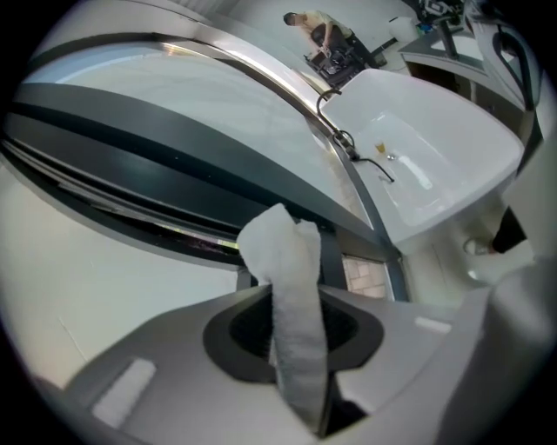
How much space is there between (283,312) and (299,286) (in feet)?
0.08

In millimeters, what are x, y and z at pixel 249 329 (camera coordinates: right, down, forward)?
(-21, 68, 66)

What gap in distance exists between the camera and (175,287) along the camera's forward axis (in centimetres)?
13.9

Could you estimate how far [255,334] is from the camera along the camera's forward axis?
7.1cm

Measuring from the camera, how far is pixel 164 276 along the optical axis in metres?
0.14

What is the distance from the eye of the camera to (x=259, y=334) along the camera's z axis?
75 mm

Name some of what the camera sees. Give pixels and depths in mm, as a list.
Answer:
- cloth [281,247]: 99 mm

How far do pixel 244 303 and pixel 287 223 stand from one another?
0.06m

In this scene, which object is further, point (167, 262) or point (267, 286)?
point (167, 262)

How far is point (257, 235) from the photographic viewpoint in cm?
10.4

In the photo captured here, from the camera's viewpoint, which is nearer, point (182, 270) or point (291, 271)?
point (291, 271)

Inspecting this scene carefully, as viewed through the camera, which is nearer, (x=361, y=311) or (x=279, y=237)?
(x=361, y=311)

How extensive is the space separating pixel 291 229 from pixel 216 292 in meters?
0.17

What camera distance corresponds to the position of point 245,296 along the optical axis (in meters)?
0.08

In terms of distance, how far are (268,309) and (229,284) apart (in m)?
0.14

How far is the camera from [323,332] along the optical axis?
0.08 metres

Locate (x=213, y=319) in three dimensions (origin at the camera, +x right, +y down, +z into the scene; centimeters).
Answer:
(-3.3, 4.7, 5.0)

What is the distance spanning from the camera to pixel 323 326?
0.08m
